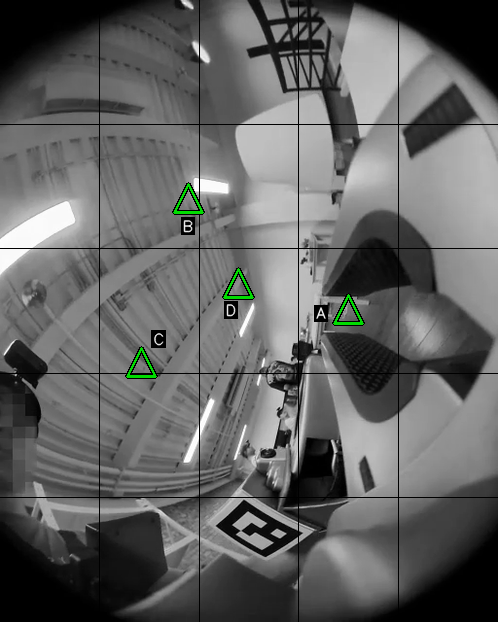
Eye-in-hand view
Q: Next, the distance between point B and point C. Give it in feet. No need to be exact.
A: Straight line: 9 ft.
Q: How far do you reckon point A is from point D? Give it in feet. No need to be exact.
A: I get 8 ft.
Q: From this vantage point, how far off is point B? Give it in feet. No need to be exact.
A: I'd say 7 ft.
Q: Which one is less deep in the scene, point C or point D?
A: I'd say point C.
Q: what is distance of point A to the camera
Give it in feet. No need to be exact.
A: The camera is 8 ft from point A.
